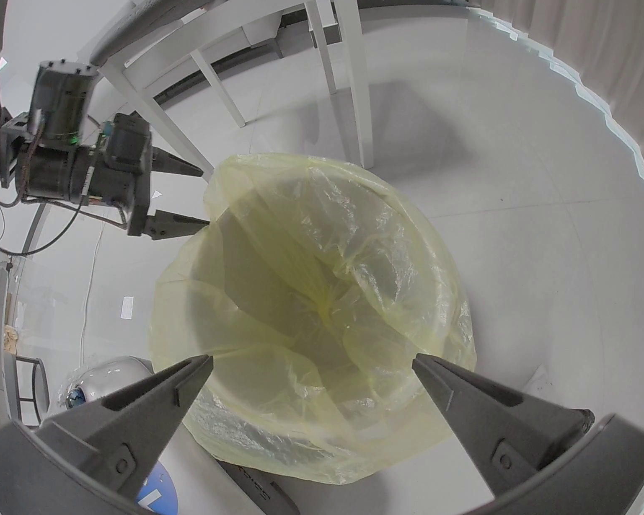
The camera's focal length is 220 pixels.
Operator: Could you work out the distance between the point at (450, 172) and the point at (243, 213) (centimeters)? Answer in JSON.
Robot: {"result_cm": 45.0}
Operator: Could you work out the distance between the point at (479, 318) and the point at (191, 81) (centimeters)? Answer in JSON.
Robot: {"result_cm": 182.6}
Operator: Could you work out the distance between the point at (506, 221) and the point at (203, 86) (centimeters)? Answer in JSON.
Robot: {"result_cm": 152.7}
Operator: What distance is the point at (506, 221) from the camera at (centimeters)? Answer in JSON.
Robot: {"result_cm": 36.5}
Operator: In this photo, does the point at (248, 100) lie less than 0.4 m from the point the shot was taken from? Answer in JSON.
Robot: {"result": false}
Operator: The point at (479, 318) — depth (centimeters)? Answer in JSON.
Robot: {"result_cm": 32.6}
